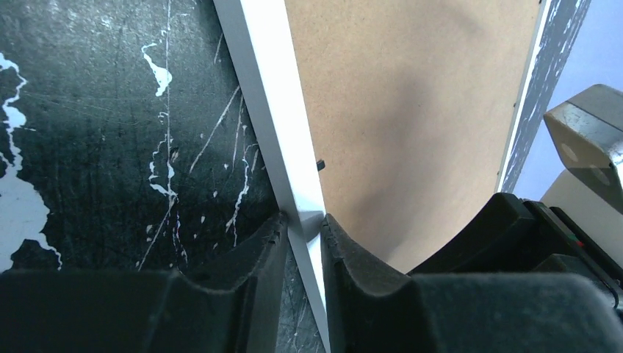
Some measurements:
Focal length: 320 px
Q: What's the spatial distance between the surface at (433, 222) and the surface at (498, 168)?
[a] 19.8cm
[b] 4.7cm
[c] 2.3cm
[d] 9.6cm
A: a
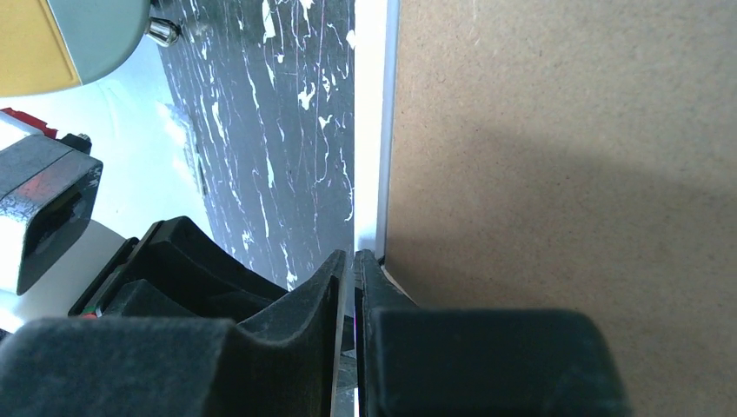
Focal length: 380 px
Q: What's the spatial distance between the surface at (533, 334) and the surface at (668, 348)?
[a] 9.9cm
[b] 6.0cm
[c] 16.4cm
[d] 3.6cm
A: b
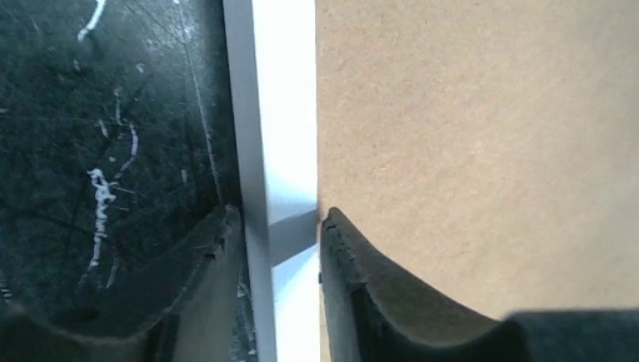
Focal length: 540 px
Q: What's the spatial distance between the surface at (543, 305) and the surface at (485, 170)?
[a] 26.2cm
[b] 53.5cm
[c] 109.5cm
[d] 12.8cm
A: d
